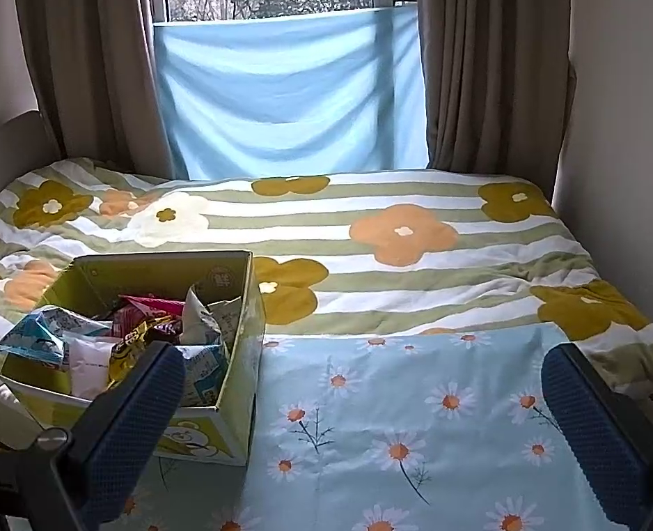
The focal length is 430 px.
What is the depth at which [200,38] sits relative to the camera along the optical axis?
1.465 metres

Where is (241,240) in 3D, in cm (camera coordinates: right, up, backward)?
(-23.8, 6.8, -117.9)

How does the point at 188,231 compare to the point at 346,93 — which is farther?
the point at 346,93

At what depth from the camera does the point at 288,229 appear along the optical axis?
1204 mm

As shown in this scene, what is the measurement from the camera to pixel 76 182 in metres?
1.401

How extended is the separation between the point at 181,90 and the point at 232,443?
5.072 ft

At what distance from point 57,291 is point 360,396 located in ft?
1.482

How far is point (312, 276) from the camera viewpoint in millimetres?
1034

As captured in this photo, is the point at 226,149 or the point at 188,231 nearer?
the point at 188,231

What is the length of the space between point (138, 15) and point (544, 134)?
1.586 m

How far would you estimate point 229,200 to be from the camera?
1359 millimetres

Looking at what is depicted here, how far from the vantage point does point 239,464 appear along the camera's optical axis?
0.445 metres

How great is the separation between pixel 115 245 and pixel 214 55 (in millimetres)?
846

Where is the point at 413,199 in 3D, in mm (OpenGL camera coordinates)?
(266, 201, -1291)

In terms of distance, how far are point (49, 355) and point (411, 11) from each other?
5.148 ft

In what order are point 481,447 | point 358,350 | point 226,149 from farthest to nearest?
point 226,149 → point 358,350 → point 481,447

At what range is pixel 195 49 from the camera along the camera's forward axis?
1.485 metres

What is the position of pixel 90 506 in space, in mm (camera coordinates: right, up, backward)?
(-50, -51, -69)

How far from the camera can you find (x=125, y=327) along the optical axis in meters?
0.523

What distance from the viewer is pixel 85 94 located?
1.445 meters

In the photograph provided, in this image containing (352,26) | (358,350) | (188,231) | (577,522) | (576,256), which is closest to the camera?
(577,522)

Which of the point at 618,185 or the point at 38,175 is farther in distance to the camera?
the point at 38,175

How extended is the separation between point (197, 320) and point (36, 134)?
156.1 centimetres
